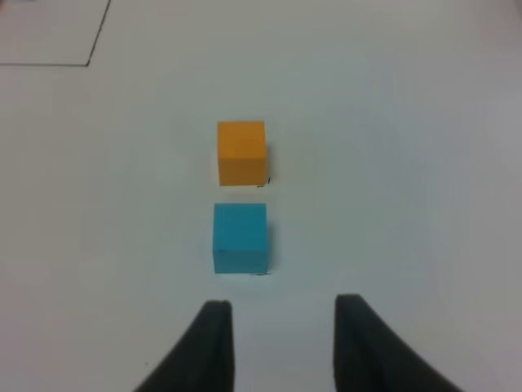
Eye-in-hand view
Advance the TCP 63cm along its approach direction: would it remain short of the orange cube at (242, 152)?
No
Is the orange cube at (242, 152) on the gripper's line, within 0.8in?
No
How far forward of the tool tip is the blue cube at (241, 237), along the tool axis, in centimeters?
Approx. 22.7cm.
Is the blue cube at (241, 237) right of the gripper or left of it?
That's left.
